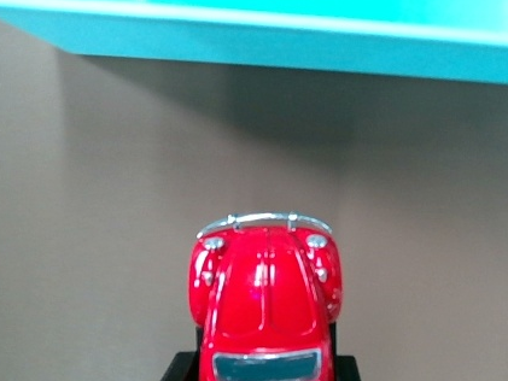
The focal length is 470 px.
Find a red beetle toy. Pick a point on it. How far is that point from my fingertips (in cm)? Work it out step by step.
Where the fingertips would meet: pixel (267, 380), depth ≈ 16.4 cm
Red beetle toy: pixel (264, 271), depth ≈ 13.5 cm
Forward = object depth - fingertip depth = 13.5 - 16.4 = -2.9 cm
Right of the fingertips ≈ 0.1 cm
Down from the fingertips ≈ -4.2 cm
Straight-line distance = √(forward² + right² + down²) = √((-2.9)² + 0.1² + (-4.2)²) = 5.1 cm
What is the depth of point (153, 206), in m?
0.242
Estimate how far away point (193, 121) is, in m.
0.242
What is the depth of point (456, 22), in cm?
26.4
